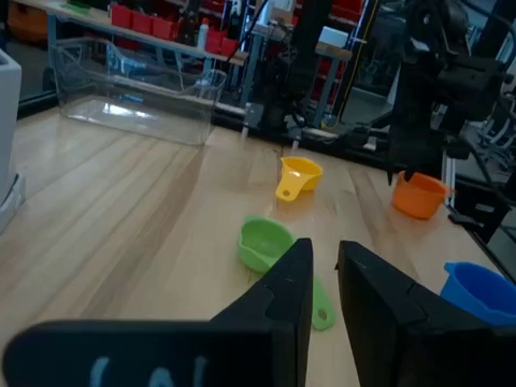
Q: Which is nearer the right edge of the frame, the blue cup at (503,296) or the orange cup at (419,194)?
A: the blue cup
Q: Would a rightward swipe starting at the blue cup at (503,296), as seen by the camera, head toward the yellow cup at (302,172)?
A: no
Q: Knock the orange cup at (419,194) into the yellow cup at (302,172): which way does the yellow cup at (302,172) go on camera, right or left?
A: left
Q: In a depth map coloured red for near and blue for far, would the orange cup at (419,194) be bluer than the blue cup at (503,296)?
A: yes
